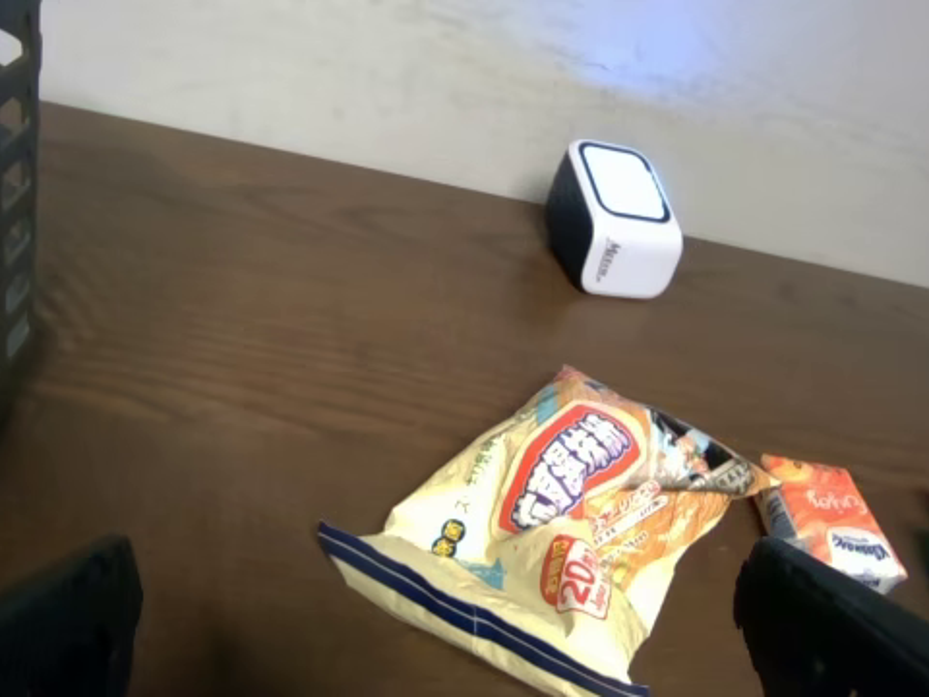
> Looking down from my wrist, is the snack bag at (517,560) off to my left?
nope
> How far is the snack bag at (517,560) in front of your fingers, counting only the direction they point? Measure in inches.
4.7
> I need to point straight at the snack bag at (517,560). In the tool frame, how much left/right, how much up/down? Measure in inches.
1.3 right and 4.6 down
